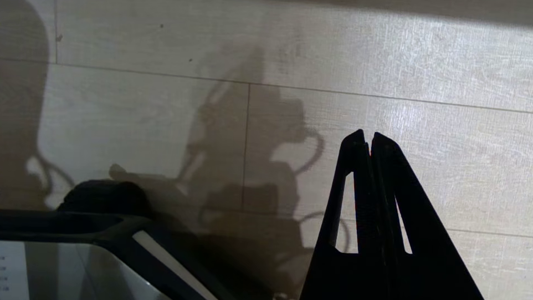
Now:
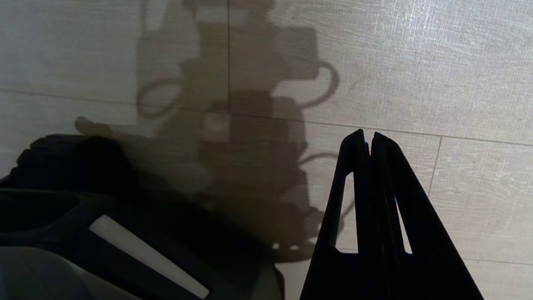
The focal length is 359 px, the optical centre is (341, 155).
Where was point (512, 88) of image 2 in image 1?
[474, 186]
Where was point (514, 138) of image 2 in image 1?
[482, 228]
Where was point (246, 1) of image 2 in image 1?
[261, 122]
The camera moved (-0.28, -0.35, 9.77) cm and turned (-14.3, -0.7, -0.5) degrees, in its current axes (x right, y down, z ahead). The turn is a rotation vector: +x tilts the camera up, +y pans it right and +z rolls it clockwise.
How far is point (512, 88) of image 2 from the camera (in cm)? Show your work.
Same point in image 1: (474, 186)
Lens distortion: small
Corrected for the turn = (474, 186) rotated by (14.3, 0.7, 0.5) degrees = (480, 97)
Disparity in x = 480 - 512 = -32 px
Pixels from centre = 480 - 341 = 139 px
Depth = (focal length * move right - pixels from centre * move ahead) / disparity = (359 * (-0.28) - 139 * 9.77) / (-32) = (-100.52 - 1358.03) / (-32) = -1458.55 / (-32) = 45.6 cm
